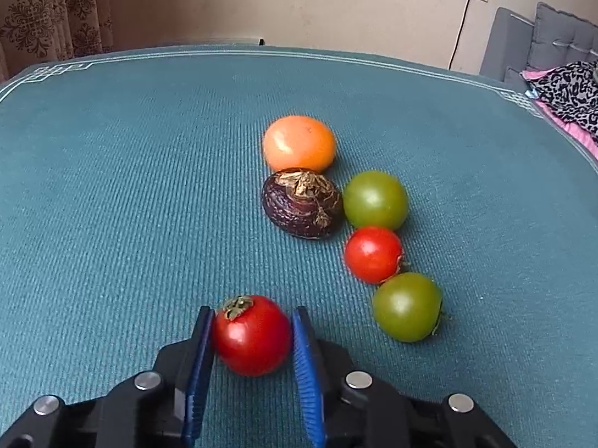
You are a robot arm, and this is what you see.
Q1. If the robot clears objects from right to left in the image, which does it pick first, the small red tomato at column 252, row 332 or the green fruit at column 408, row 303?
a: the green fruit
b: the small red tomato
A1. a: the green fruit

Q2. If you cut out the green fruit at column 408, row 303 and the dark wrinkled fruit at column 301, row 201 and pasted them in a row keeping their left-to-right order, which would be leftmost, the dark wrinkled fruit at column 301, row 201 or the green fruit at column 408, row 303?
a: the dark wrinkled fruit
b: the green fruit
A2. a: the dark wrinkled fruit

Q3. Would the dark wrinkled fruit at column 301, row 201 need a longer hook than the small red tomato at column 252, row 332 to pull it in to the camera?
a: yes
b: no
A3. a: yes

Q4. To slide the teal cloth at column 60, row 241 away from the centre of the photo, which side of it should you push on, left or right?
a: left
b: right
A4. b: right

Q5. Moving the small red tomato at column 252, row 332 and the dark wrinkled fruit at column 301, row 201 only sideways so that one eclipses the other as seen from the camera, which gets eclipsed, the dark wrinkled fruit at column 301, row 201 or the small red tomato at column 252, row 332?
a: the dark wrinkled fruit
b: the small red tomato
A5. a: the dark wrinkled fruit

